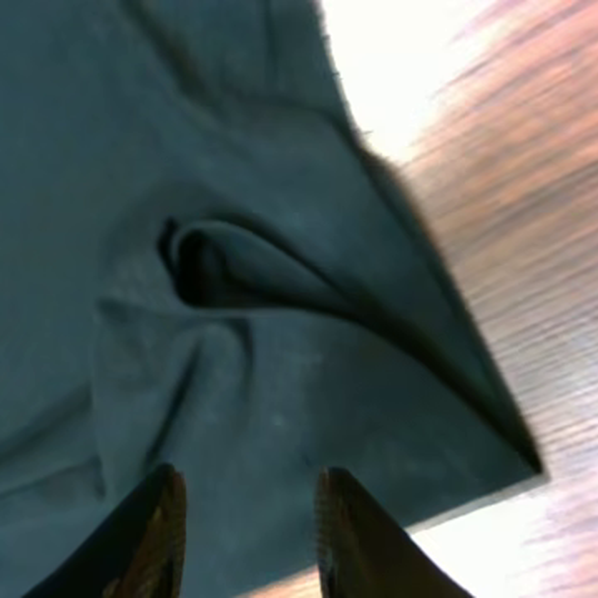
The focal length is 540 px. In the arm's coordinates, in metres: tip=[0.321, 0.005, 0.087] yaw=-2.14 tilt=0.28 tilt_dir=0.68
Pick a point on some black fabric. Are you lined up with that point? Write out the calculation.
Black fabric: at (83, 274)
Spot straight below the gripper: (324, 306)
Offset right in the image ≈ -0.093 m
Offset up in the image ≈ 0.004 m
Image right, in the arm's axes = (cos(yaw), sin(yaw)) = (cos(-2.14), sin(-2.14)) = (-0.539, -0.842)
Image up, in the arm's axes = (-sin(yaw), cos(yaw)) = (0.842, -0.539)
Move = offset right × image right + offset up × image up = -0.093 × (-0.539, -0.842) + 0.004 × (0.842, -0.539) = (0.053, 0.076) m
Target = tip + move = (0.321, 0.005) + (0.053, 0.076) = (0.374, 0.081) m
Distance to move = √(0.053² + 0.076²) = 0.093 m
Lined up (within 0.02 m)? 0.093 ≥ 0.02, so no
